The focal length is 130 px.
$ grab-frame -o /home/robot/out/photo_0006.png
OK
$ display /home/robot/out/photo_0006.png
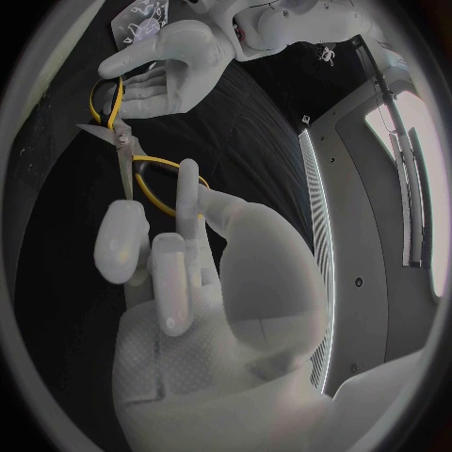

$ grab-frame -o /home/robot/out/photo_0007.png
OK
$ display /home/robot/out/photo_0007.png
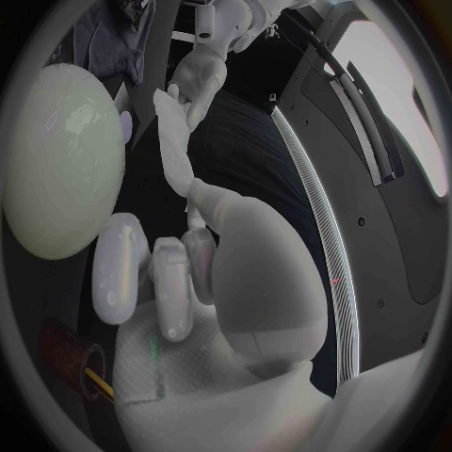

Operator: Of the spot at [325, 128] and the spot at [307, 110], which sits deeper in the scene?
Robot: the spot at [307, 110]
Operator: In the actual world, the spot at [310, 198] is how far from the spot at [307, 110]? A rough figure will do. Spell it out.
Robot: one hundred eleven centimetres
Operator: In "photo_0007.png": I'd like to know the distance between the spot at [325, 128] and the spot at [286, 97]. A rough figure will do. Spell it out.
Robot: one hundred fourteen centimetres
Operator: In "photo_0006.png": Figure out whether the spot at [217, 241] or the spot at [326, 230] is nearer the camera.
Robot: the spot at [217, 241]
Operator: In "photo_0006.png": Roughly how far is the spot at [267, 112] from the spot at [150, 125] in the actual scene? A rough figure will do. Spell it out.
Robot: one hundred fifty-five centimetres
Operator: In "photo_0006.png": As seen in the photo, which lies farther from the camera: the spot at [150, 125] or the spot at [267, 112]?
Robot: the spot at [267, 112]
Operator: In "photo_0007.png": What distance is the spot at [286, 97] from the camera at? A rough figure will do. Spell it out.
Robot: one hundred seventy-two centimetres
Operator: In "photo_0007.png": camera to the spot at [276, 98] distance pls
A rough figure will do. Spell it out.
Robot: one hundred ninety centimetres
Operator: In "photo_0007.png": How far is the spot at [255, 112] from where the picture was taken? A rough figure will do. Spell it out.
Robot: one hundred eighty-seven centimetres
